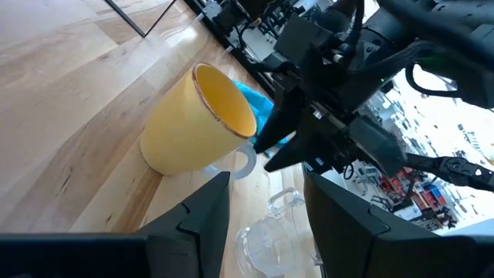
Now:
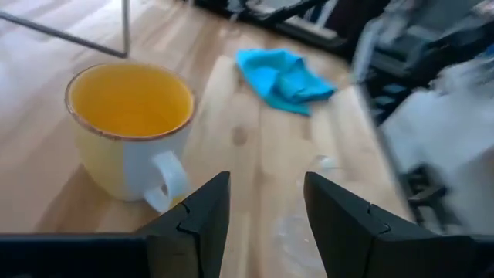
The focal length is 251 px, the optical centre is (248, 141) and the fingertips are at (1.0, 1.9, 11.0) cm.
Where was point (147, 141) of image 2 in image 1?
[223, 125]
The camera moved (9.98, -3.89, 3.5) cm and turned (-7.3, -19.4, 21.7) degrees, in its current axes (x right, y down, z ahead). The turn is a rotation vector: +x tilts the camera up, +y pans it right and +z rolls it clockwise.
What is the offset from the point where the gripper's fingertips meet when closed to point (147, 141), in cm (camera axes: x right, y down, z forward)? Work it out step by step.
Match in image 1: (223, 125)
Lens distortion: small
Without the rotation = (223, 125) rotated by (7.3, 19.4, -21.7) degrees = (297, 87)
Parallax in x = 297 - 147 = 150 px
Pixels from centre = 297 - 248 = 49 px
Depth = (focal length * move right - pixels from centre * move ahead) / parallax = (251 * 9.98 - 49 * 3.5) / 150 = (2504.98 - 171.5) / 150 = 2333.48 / 150 = 15.6 cm
Right of the camera = (x - centre x) * depth / focal length = (147 - 248) * 15.6 / 251 = -6.3 cm
Down from the camera = (y - centre y) * depth / focal length = (141 - 141) * 15.6 / 251 = 0.0 cm
Offset = (right, down, depth) - fingertips = (-6.3, 0.0, 15.6) - (1.0, 1.9, 11.0) = (-7.3, -1.9, 4.6) cm
Would the fingertips close on that exact spot? no
